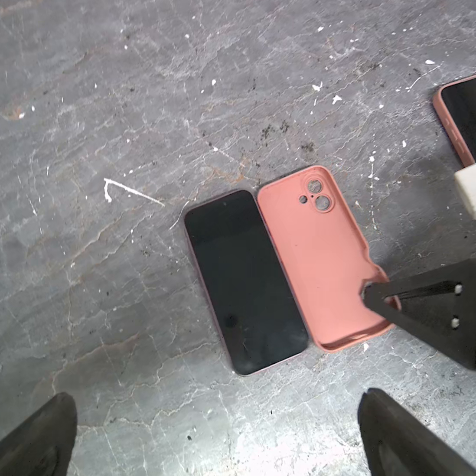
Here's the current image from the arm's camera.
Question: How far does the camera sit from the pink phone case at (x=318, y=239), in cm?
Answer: 27.1 cm

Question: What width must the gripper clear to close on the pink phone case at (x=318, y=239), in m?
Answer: 0.079 m

